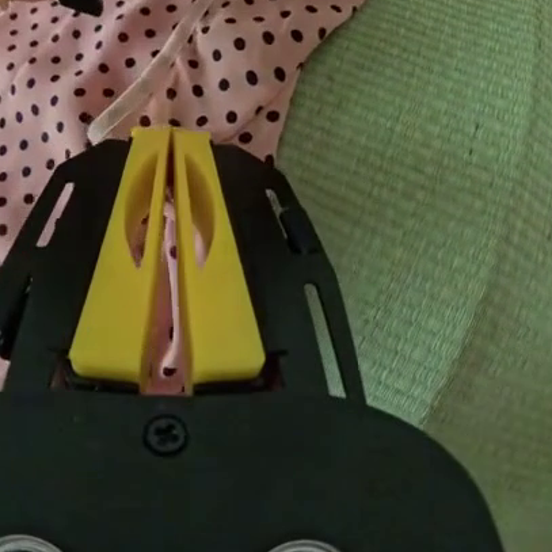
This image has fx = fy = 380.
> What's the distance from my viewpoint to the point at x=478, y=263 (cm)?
18.0cm
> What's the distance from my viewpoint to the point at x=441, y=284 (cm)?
18.0cm
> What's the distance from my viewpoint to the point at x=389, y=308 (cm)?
18.0cm
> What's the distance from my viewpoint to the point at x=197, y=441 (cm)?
5.5cm
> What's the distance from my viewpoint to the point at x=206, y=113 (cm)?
16.7cm
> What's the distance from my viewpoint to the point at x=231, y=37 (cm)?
16.3cm
